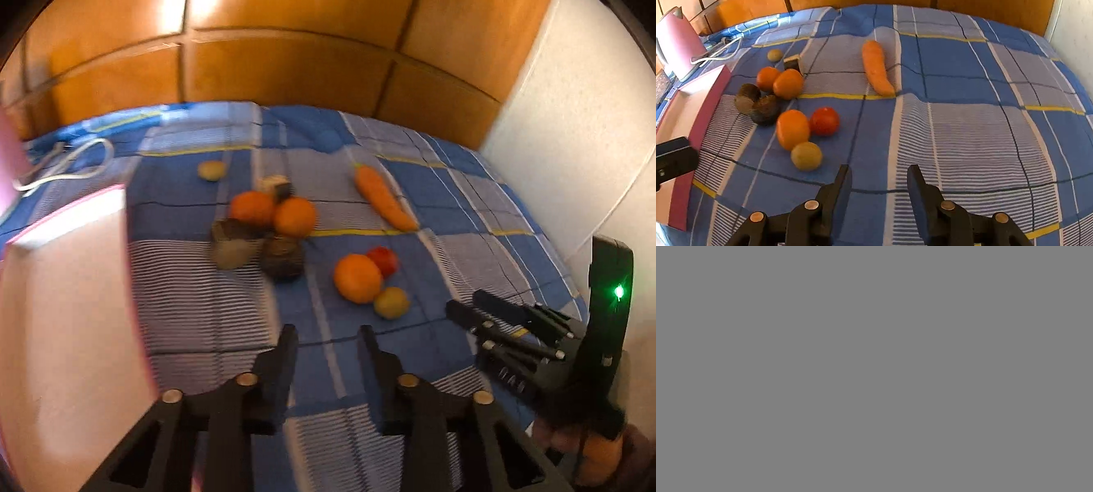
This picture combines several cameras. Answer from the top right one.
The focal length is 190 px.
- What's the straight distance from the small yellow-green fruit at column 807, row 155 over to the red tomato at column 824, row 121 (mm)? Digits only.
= 39
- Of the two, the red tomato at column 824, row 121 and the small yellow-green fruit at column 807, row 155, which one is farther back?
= red tomato
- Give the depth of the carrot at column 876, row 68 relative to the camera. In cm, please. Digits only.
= 22.1
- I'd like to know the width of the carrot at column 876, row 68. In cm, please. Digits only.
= 2.8
